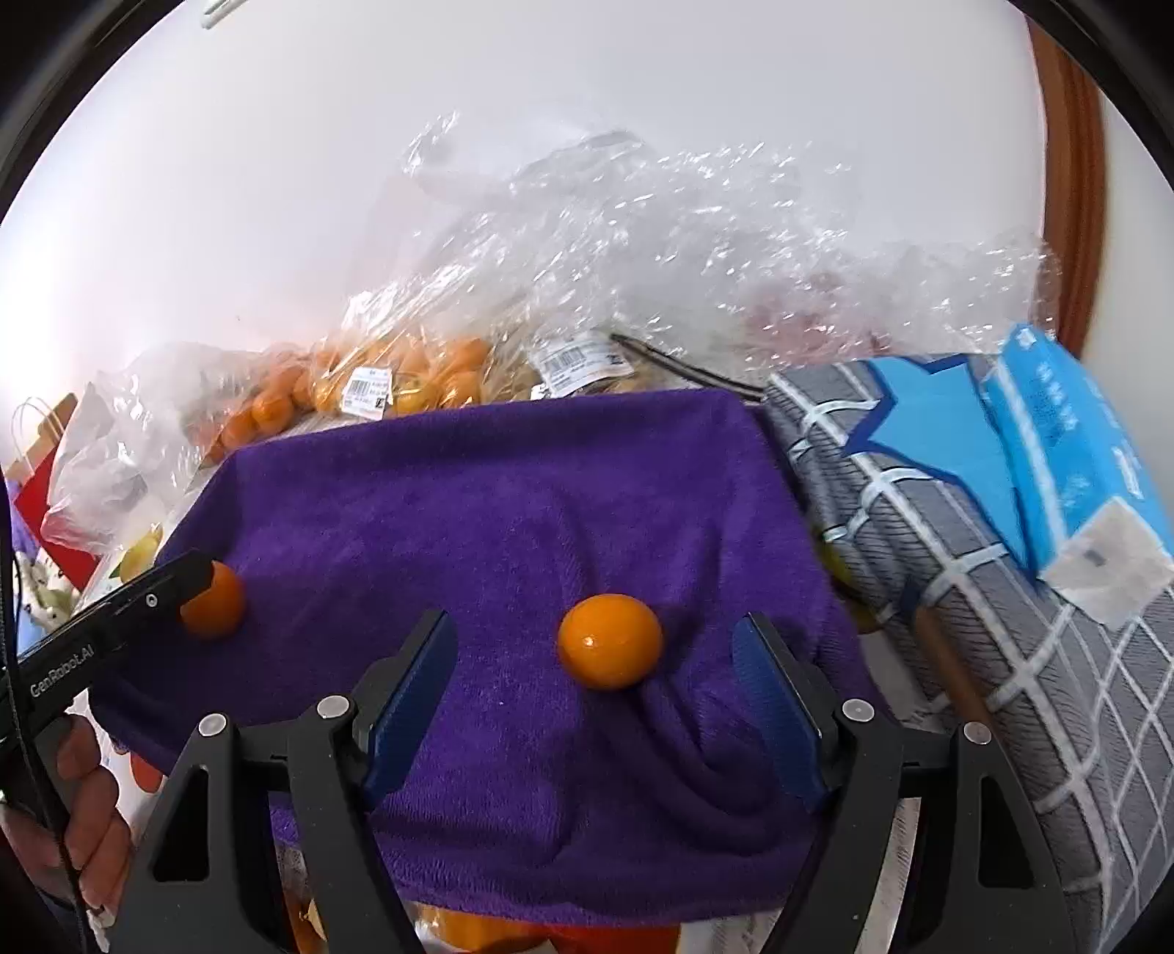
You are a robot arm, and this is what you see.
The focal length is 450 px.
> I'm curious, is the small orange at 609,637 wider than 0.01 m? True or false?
true
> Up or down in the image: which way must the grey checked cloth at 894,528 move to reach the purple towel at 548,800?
down
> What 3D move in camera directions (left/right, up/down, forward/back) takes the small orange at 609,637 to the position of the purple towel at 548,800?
0.019 m to the left, then 0.051 m down, then 0.016 m back
